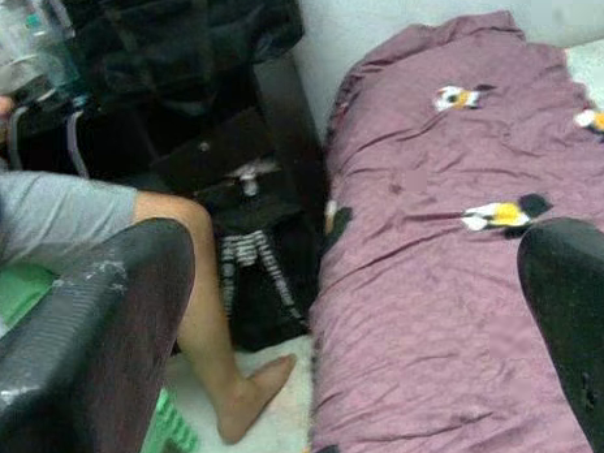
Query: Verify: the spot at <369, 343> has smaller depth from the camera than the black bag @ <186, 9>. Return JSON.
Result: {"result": true}
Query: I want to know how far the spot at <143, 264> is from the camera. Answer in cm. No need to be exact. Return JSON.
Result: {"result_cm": 8}
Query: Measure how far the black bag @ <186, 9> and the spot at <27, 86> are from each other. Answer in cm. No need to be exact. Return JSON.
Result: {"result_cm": 51}
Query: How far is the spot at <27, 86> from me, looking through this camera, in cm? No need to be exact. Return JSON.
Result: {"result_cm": 126}
